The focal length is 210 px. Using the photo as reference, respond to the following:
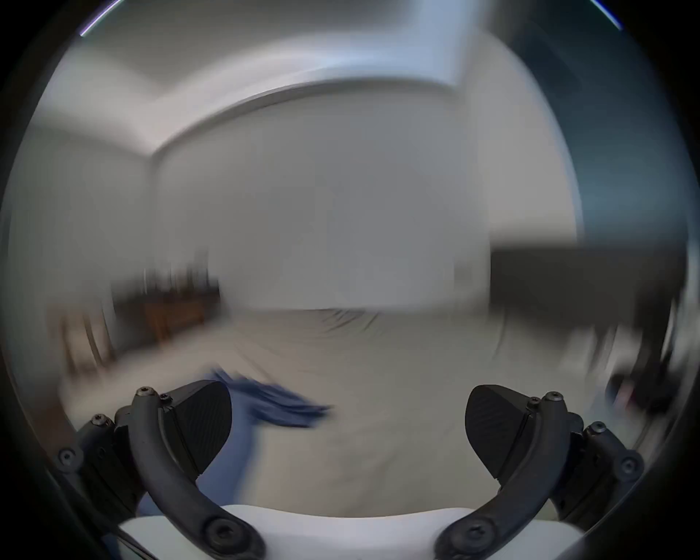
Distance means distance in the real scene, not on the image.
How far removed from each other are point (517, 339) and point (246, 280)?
2.022 metres

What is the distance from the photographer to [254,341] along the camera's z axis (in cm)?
81.1

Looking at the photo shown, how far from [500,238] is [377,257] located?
1.052 metres

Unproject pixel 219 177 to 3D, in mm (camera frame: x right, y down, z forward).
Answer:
(-1162, -916, 1455)

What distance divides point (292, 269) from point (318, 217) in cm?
44.0

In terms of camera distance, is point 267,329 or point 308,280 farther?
point 308,280

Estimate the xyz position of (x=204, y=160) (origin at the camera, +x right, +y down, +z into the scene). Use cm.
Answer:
(-138.6, -114.3, 143.9)

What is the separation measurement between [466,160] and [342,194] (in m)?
1.115

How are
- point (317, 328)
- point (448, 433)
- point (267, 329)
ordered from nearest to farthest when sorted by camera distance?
point (448, 433) → point (267, 329) → point (317, 328)

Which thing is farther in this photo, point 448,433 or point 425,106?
point 425,106

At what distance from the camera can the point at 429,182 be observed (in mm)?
1430

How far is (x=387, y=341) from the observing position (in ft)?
3.603

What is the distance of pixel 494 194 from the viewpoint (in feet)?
4.648

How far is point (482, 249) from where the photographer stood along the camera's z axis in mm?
1470

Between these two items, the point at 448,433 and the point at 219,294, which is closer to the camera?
the point at 448,433

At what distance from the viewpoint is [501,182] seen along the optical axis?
1341 mm

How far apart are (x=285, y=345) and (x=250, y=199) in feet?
4.076

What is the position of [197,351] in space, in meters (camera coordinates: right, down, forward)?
(-0.562, 0.259, 0.602)

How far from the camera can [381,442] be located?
1.287 feet

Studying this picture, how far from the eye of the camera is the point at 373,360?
2.739ft

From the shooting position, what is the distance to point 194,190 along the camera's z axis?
147.0 centimetres

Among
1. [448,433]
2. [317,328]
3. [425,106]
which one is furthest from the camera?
[425,106]

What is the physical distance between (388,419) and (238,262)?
1545 millimetres
